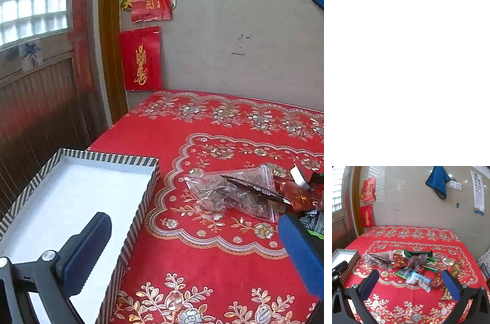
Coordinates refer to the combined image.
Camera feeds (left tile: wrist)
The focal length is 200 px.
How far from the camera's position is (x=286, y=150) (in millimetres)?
379

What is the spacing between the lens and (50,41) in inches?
17.62

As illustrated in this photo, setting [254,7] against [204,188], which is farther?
[254,7]

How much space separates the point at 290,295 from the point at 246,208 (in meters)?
0.14

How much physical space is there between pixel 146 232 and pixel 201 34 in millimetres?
642

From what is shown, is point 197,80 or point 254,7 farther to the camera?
point 197,80

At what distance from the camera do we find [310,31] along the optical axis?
1.332 feet

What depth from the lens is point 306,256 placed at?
63mm

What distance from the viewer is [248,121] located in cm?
48.8

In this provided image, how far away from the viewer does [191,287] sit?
7.64 inches

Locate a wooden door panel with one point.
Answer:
(4, 126)

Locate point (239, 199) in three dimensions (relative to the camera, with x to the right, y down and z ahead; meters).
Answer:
(0.107, 0.053, 0.260)

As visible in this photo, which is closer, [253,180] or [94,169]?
[253,180]

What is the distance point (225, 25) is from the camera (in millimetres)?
523

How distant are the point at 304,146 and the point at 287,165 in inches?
4.11

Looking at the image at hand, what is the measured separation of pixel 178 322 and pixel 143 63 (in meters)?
0.78

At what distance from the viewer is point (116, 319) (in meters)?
0.17

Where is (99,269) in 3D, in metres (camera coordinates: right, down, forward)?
(-0.084, 0.136, 0.218)
